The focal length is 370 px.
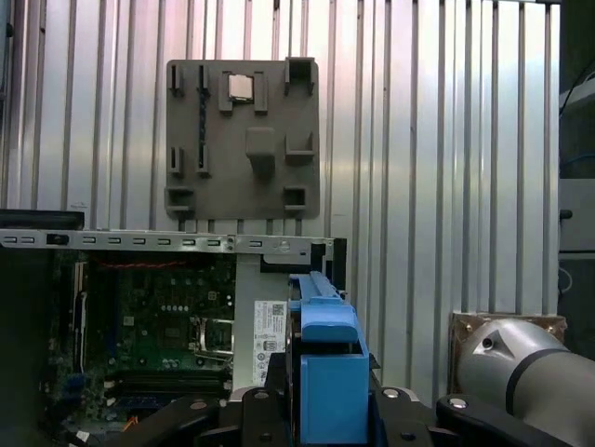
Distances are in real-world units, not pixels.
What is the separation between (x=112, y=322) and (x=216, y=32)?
0.417 m

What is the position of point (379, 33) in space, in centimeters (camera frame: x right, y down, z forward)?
(12.2, -28.0, 52.8)

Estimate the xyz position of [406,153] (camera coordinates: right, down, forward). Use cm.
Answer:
(15.8, -10.6, 52.3)

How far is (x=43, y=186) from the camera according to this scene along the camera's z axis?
49.6 centimetres

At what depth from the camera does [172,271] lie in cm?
48.2

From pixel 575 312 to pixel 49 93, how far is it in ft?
5.754

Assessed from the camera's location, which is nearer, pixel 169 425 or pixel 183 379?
pixel 169 425

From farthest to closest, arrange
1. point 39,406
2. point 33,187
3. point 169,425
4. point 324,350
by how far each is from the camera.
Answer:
point 33,187 → point 39,406 → point 324,350 → point 169,425

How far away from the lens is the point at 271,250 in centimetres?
33.7

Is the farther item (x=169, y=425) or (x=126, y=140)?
(x=126, y=140)

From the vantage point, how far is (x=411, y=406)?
0.363 ft

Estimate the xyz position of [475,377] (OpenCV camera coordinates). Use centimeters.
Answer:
(23.4, 19.4, 47.4)

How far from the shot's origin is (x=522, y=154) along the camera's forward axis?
20.95 inches

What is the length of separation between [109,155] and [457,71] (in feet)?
1.668

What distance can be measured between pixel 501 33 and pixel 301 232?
41.5 centimetres

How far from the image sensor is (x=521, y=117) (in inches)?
21.02

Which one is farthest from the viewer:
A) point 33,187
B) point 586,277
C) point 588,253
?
point 586,277

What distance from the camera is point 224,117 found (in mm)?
502

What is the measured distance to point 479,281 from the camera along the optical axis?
1.715 feet

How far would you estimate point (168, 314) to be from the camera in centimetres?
48.0

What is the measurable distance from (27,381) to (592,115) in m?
1.914

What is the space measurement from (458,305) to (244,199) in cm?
33.6

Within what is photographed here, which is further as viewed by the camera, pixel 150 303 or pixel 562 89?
pixel 562 89
